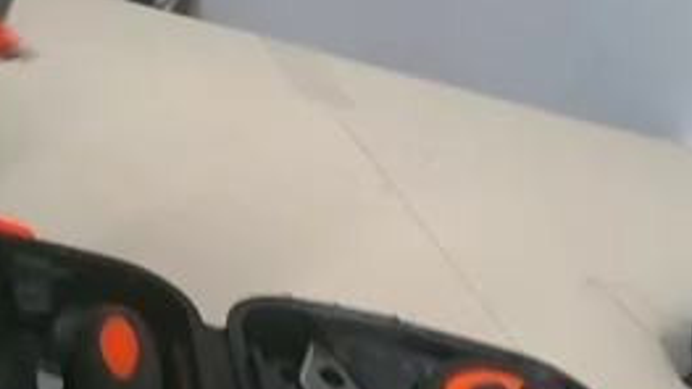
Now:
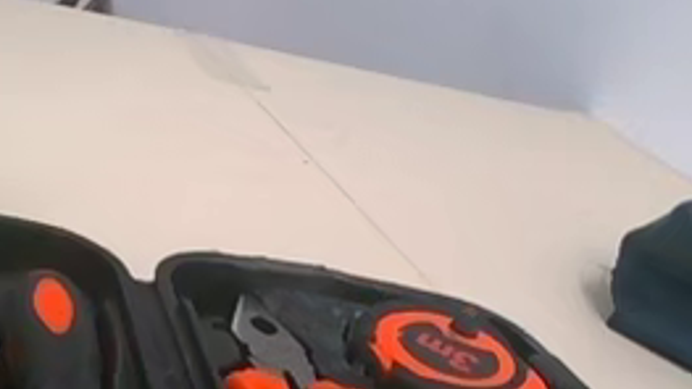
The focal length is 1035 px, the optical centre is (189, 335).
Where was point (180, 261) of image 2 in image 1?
[252, 306]
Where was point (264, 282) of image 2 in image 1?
[335, 330]
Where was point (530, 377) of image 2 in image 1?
out of view
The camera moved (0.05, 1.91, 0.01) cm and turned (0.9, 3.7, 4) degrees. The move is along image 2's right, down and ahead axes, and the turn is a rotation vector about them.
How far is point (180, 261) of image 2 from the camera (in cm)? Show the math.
In image 1: (252, 306)
Lens distortion: small
With the camera's turn undone = (252, 306) rotated by (-0.9, -3.7, -4) degrees = (184, 320)
Disparity in y = 320 - 261 = 59 px
Pixels from centre = 320 - 335 = -15 px
Depth = (focal length × move down - pixels from centre × move ahead) / disparity = (1035 × 1.91 - (-15) × 0.01) / 59 = (1976.85 - (-0.15)) / 59 = 1977 / 59 = 33.5 cm
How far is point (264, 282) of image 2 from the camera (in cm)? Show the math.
In image 1: (335, 330)
Lens distortion: small
With the camera's turn undone = (335, 330) rotated by (-0.9, -3.7, -4) degrees = (267, 338)
Disparity in y = 338 - 282 = 56 px
Pixels from centre = 338 - 335 = 3 px
Depth = (focal length × move down - pixels from centre × move ahead) / disparity = (1035 × 1.91 - 3 × 0.01) / 56 = (1976.85 - 0.03) / 56 = 1976.82 / 56 = 35.3 cm
